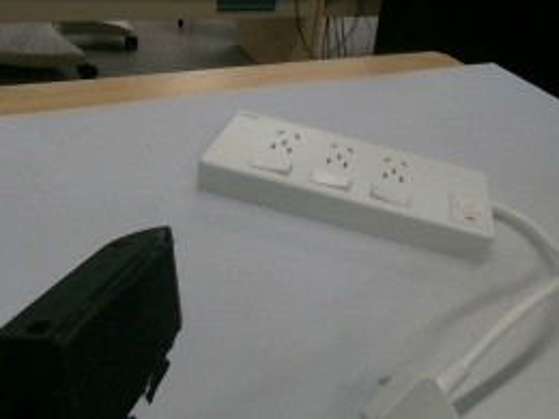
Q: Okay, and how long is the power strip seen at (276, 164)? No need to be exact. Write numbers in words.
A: twenty-one centimetres
